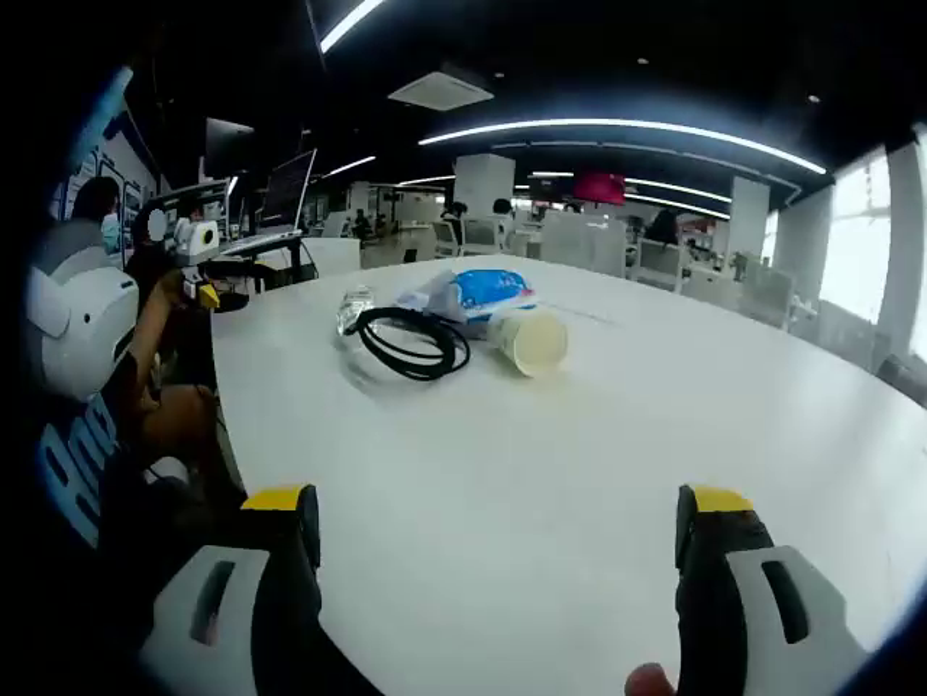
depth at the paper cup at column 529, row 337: 32.5 cm
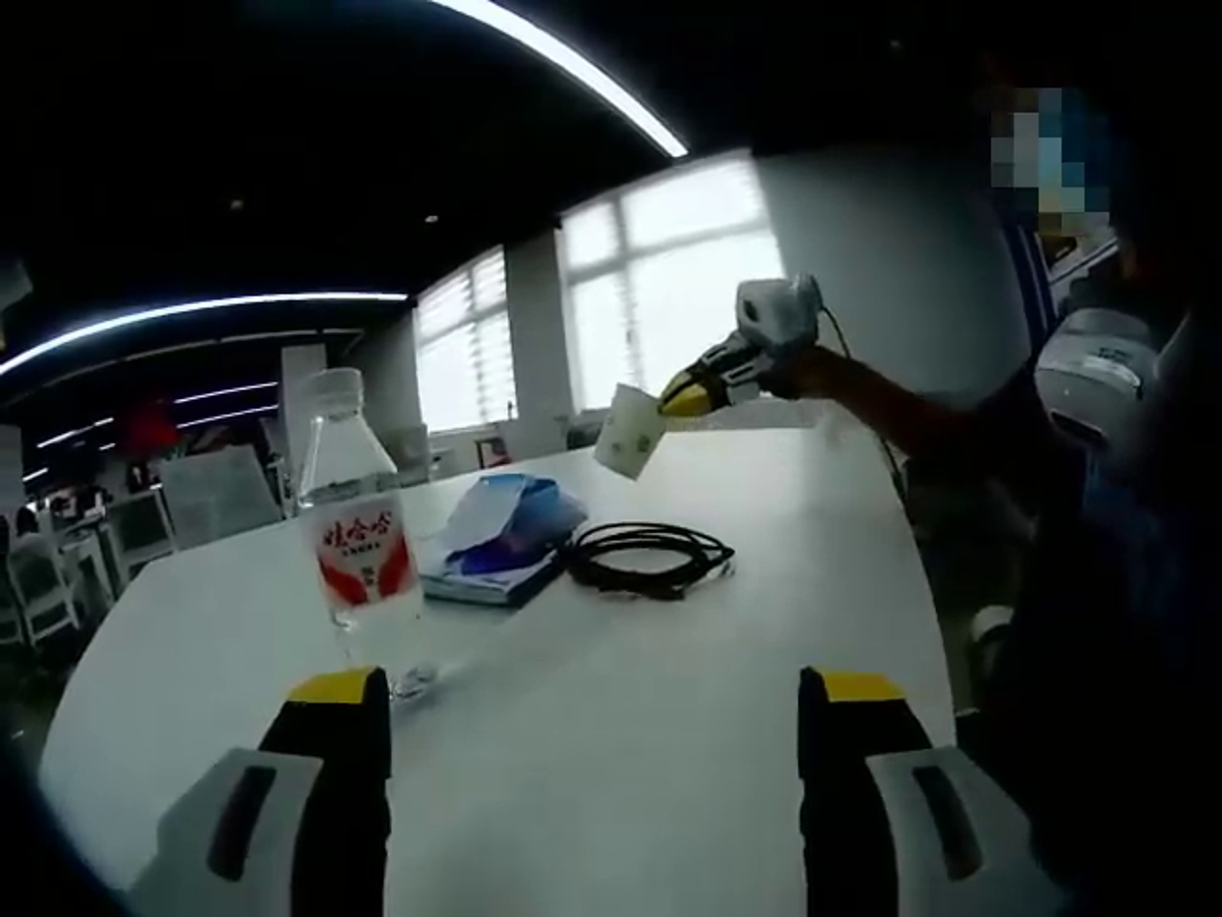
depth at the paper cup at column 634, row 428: 39.5 cm
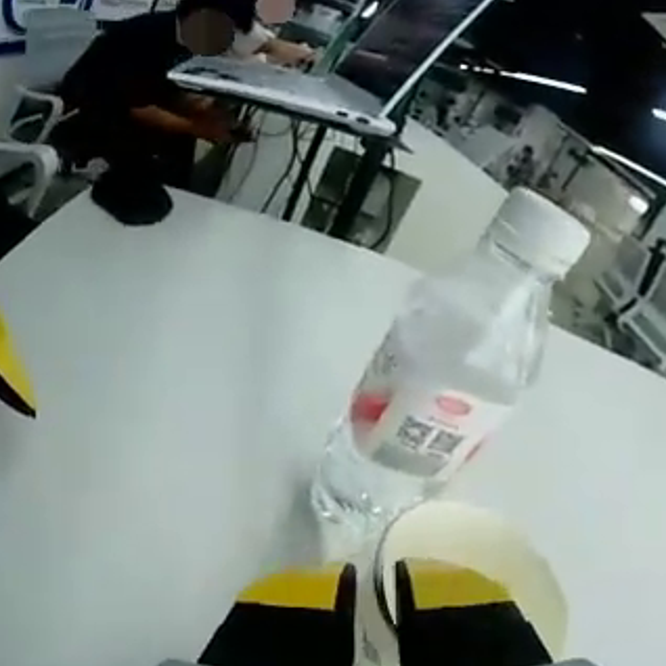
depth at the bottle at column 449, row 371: 15.0 cm
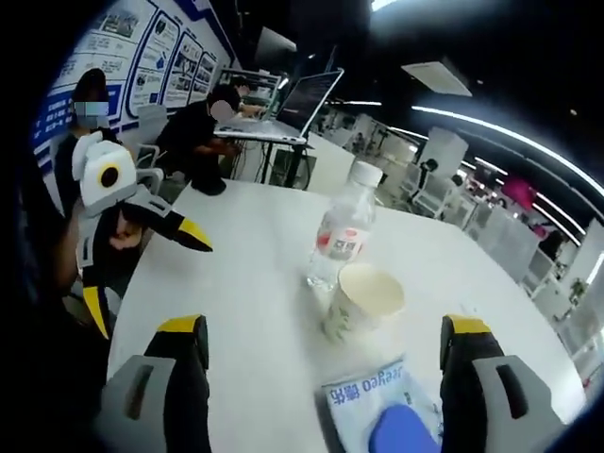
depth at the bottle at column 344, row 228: 21.9 cm
